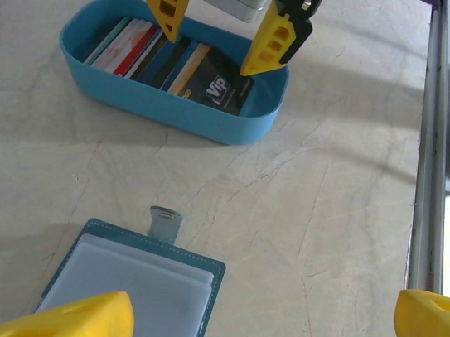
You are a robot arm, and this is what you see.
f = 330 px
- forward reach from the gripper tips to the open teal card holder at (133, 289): 9.2 cm
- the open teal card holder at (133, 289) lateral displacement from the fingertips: left: 8.3 cm
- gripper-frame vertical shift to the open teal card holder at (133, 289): down: 8.0 cm
